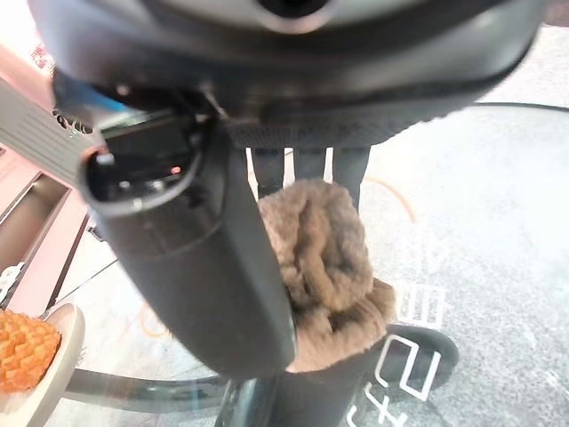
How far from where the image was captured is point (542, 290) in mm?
426

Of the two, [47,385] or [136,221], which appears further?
[47,385]

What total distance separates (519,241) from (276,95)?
0.597 m

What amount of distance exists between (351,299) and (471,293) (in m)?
0.503

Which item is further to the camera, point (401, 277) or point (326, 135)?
point (401, 277)

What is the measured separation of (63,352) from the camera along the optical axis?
286 mm

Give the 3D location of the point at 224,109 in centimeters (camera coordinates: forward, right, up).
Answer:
(5.7, -1.3, 2.4)

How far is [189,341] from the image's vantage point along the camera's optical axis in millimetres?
72

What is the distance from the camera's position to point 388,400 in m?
0.149

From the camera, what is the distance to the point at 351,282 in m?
0.090

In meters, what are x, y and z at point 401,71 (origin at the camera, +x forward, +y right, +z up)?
(0.049, 0.021, 0.028)

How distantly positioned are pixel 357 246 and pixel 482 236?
54.8cm

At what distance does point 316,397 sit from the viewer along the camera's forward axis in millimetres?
141

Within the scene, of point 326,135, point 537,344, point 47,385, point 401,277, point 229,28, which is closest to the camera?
point 229,28

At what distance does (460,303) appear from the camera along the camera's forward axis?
479 mm

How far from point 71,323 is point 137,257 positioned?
358 millimetres

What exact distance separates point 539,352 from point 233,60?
556mm

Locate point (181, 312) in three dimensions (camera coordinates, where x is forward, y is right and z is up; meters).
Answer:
(0.065, -0.025, -0.022)

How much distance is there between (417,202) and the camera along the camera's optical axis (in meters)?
0.614

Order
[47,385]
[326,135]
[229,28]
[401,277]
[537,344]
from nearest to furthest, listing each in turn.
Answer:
1. [229,28]
2. [326,135]
3. [47,385]
4. [537,344]
5. [401,277]

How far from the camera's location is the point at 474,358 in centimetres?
42.5

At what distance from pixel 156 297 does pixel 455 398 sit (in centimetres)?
51.6
